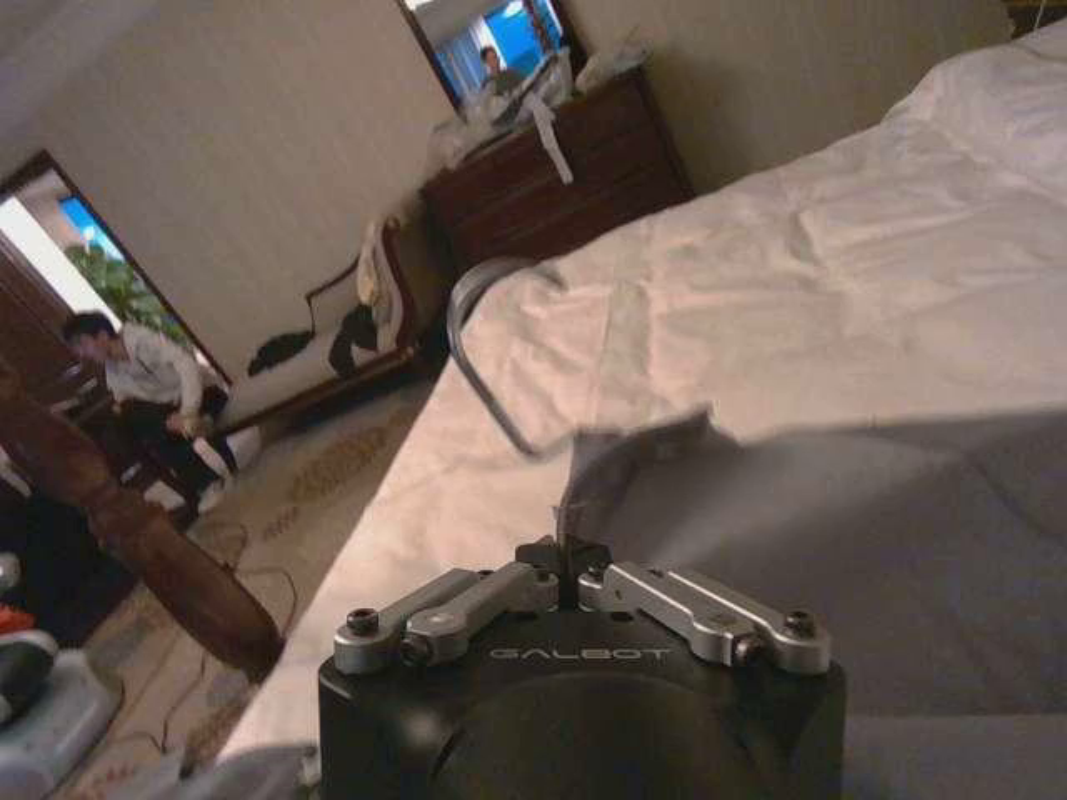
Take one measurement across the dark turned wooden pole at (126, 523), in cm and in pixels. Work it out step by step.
Actual size ≈ 8.2 cm
Edge pixels: (104, 547), (147, 502)
Apparent size = √((147 - 104)² + (547 - 502)²) = 62 px
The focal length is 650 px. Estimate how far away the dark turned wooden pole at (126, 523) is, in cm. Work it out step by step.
Depth = focal length · actual size / apparent size = 650 · 8.2 / 62 = 86.0 cm
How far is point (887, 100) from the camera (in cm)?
312.2
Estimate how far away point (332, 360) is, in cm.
348.7
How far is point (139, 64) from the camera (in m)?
3.61
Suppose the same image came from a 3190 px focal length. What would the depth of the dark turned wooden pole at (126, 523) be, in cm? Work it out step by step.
Depth = focal length · actual size / apparent size = 3190 · 8.2 / 62 = 421.9 cm
